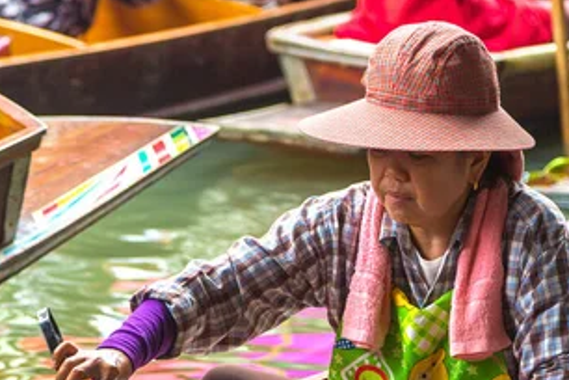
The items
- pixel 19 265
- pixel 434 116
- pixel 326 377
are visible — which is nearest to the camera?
pixel 434 116

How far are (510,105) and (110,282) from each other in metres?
3.03

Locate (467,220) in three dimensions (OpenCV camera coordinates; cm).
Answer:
(31, 5, 560)

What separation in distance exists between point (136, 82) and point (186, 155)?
476cm

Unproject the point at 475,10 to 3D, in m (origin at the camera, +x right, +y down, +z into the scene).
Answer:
(0.79, -0.74, 13.70)

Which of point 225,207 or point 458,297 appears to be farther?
point 225,207

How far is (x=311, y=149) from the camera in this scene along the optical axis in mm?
14257

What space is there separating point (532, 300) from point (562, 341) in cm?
12

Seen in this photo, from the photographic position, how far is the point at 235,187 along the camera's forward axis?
14050 millimetres

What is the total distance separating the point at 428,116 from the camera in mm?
5432

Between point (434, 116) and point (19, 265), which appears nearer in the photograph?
point (434, 116)

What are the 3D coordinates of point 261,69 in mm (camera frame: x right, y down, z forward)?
(-111, -573, 15895)

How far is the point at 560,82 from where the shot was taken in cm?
1314

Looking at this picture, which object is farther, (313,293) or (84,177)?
(84,177)

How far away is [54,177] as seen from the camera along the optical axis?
985 cm

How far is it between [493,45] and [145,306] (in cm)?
844

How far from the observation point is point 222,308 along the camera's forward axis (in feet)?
19.0

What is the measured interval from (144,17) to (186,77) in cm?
134

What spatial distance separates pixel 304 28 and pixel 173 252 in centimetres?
256

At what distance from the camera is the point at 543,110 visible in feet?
47.1

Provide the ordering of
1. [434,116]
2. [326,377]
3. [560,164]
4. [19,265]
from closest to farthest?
[434,116]
[326,377]
[19,265]
[560,164]

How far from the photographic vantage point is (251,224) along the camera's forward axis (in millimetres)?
12905

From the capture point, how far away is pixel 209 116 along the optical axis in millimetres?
15628
